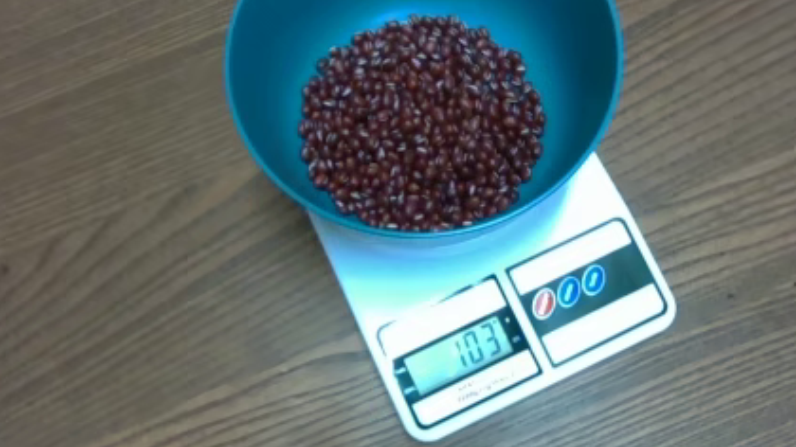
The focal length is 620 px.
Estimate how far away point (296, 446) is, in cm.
32.0
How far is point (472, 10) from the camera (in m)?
0.325
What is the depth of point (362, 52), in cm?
32.2
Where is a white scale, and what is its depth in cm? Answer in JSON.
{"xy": [495, 309], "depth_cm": 31.4}
